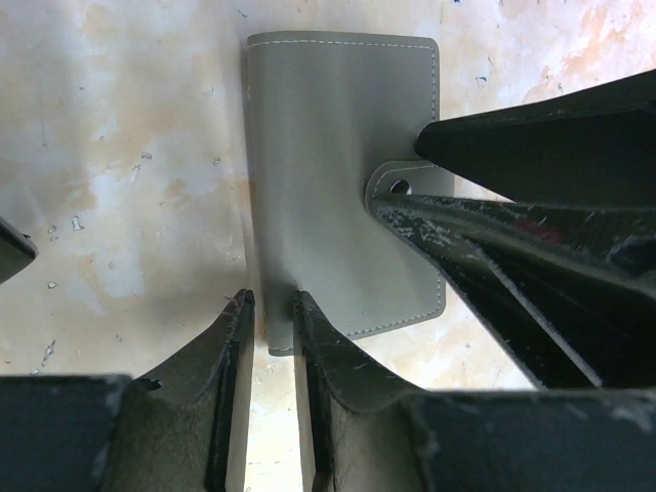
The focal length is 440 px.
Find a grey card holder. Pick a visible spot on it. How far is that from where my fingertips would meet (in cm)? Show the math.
Where the fingertips would meet: at (271, 303), depth: about 14.9 cm
Grey card holder: at (344, 87), depth: about 15.0 cm
Forward = object depth - fingertip depth = 15.0 - 14.9 = 0.1 cm
Right of the fingertips: about 2.5 cm
Down from the fingertips: about -7.3 cm
Straight-line distance = sqrt(forward^2 + right^2 + down^2) = sqrt(0.1^2 + 2.5^2 + (-7.3)^2) = 7.7 cm
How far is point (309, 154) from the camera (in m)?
0.149
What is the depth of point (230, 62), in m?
0.142
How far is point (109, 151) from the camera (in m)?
0.129
